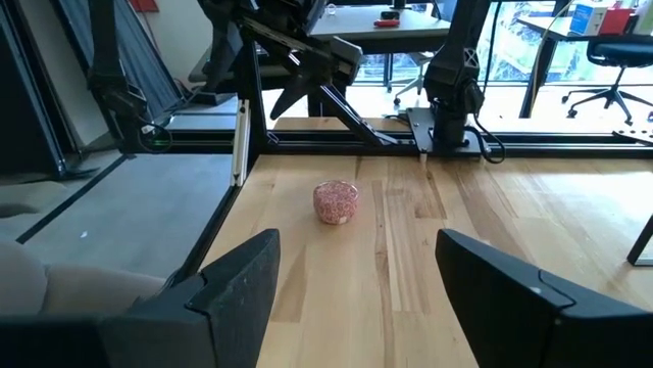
- Moving forward 20 centimetres along where it's aimed, does the hand stay short of the pink round holder at column 334, row 193? (Y/N)
= Y
- Side offset from my fingertips to the pink round holder at column 334, row 193 (centimetres)? Leave out the unit. Use signs: + is right.
= -1.0
